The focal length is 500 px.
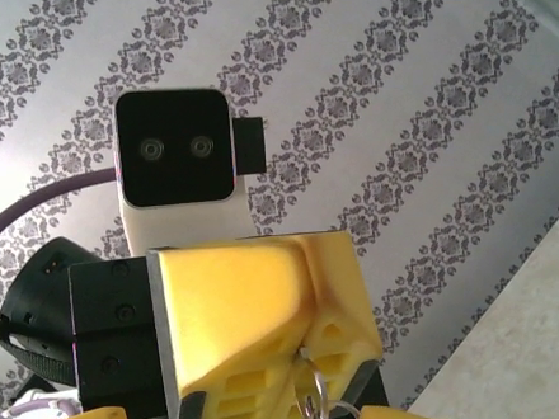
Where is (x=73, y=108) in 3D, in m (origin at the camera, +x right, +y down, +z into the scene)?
(-0.301, -0.147, 0.716)

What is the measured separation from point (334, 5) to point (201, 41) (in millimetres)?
201

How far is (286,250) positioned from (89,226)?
0.694 meters

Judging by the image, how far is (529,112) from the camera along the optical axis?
793mm

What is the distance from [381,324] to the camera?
31.03 inches

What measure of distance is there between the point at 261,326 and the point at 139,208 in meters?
0.099

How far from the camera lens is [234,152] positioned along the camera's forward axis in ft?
0.631

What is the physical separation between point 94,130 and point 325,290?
69.4cm

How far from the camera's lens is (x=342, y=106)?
2.506ft

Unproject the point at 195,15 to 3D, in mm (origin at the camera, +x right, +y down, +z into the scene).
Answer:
(-123, -279, 731)

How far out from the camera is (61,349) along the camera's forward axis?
0.227 meters

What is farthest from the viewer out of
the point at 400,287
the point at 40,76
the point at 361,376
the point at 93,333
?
the point at 400,287

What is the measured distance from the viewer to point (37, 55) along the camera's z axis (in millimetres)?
707

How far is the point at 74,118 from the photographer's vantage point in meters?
0.717

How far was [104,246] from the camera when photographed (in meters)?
0.738

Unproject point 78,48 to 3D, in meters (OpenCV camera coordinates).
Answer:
(-0.290, -0.231, 0.713)

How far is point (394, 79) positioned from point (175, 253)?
711 mm

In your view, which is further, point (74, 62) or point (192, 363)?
point (74, 62)

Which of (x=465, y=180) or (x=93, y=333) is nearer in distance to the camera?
(x=93, y=333)

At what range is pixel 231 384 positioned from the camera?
110mm

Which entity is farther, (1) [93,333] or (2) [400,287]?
(2) [400,287]

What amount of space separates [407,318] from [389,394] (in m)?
0.127

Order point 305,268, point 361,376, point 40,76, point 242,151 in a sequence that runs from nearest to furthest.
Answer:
point 305,268 < point 361,376 < point 242,151 < point 40,76
